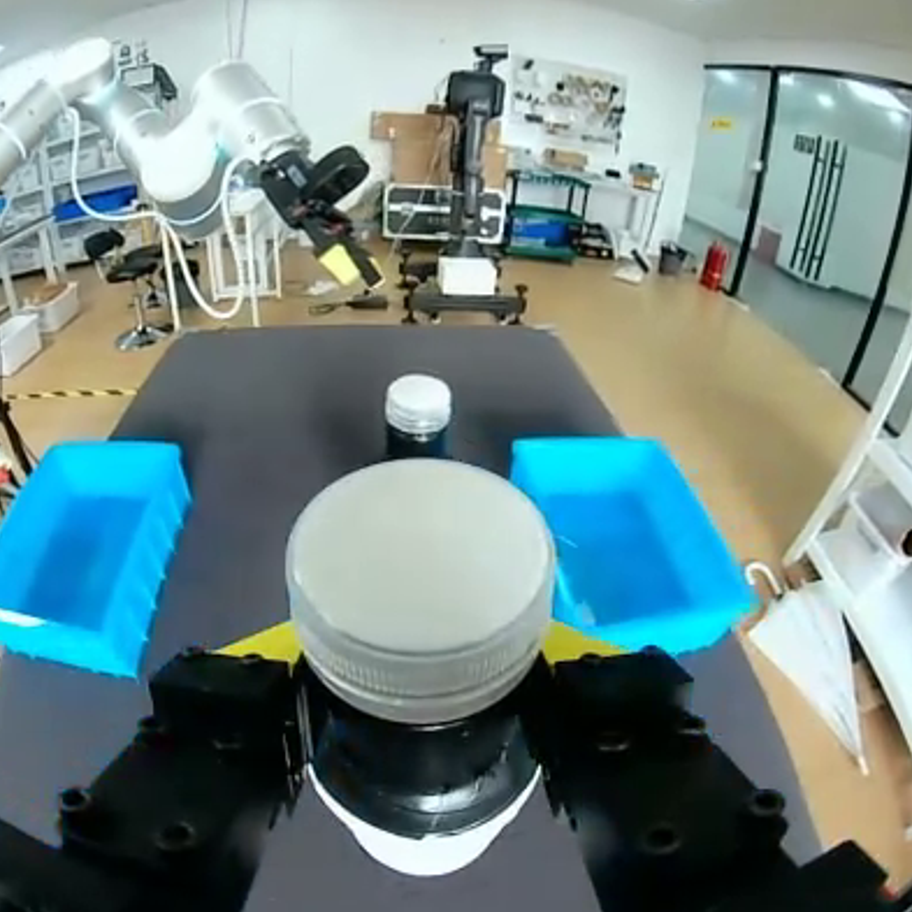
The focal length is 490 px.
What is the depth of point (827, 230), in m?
2.590
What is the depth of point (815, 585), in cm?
115.8
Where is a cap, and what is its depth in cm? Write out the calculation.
Position in the image: (416, 402)
Opposite edges: (386, 404), (451, 404)
Size in the image = 451 - 386 = 65 px
Actual size: about 4.0 cm
Distance from the camera = focal length * actual size / size in the image = 490 * 4.0 / 65 = 30.2 cm
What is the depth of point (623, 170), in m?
3.983
